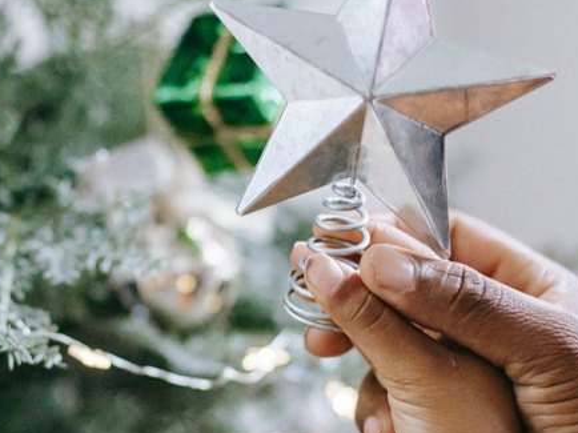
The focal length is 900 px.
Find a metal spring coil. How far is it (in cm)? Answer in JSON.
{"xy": [329, 247], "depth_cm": 29.1}
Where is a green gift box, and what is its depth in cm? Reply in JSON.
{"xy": [217, 97], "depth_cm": 38.2}
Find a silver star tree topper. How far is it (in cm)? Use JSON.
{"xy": [370, 92], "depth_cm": 26.1}
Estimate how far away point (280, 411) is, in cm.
44.8
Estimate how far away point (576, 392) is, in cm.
28.4
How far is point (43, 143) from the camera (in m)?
0.382
